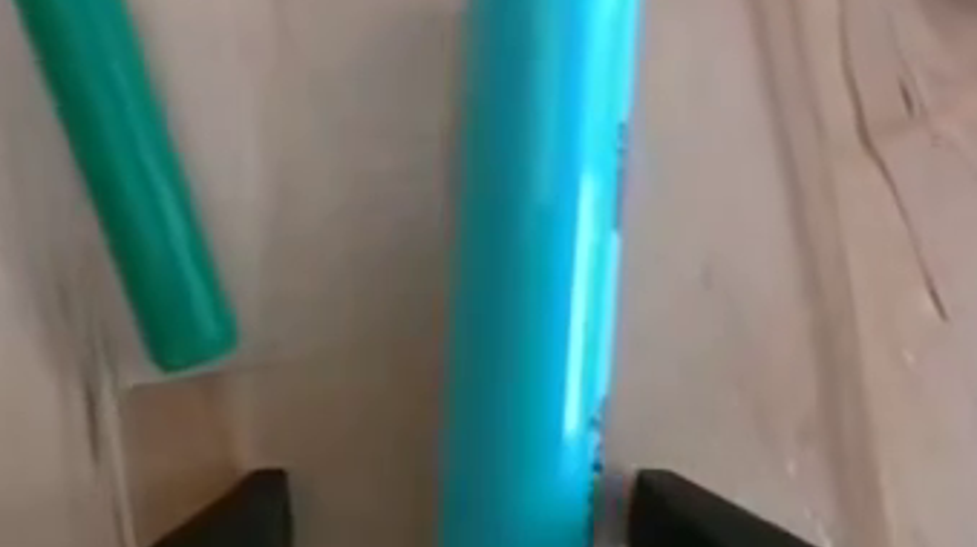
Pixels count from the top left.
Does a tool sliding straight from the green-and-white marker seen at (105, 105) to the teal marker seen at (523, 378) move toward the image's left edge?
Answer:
no
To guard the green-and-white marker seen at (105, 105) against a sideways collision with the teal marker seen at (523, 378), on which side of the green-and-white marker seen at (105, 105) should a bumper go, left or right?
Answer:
right
